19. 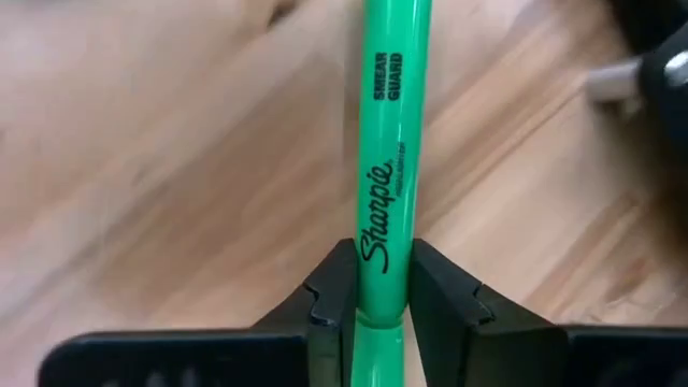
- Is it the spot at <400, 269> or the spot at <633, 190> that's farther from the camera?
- The spot at <633, 190>.
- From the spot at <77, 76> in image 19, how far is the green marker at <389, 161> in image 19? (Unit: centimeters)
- 7.9 cm.
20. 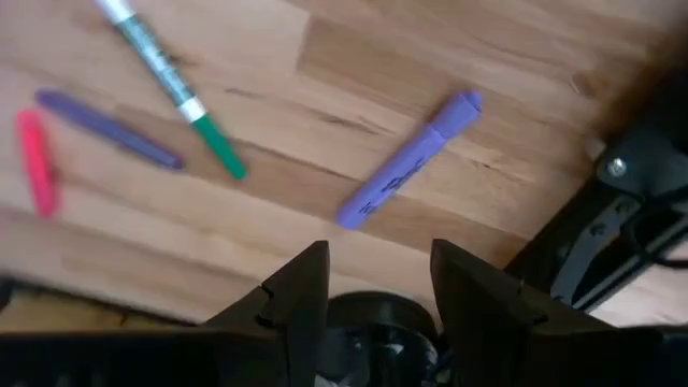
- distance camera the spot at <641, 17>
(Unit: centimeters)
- 17.3 cm.
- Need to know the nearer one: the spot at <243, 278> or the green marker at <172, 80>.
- The green marker at <172, 80>.
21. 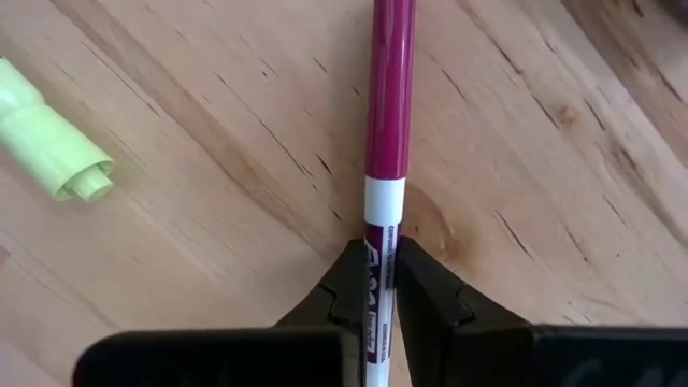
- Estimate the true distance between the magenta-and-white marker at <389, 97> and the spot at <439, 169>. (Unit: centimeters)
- 2.1 cm.
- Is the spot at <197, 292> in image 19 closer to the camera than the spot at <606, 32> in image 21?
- No.
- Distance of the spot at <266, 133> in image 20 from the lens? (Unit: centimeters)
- 22.5 cm.
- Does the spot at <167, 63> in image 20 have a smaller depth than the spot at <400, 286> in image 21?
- No.
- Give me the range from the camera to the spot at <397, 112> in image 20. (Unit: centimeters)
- 21.1 cm.
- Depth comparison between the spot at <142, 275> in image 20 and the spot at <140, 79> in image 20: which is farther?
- The spot at <142, 275> in image 20.
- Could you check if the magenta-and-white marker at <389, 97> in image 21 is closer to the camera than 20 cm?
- Yes.
